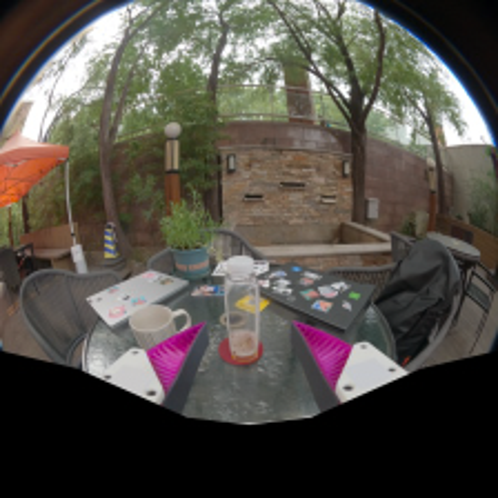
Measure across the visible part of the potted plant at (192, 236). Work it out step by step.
True span ≈ 27.4 cm
Edge pixels: (180, 202), (206, 273)
Span in the image = √((206 − 180)² + (273 − 202)²) = 76 px
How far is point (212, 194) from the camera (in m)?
2.77
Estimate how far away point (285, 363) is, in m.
0.31
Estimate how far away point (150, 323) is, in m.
0.35
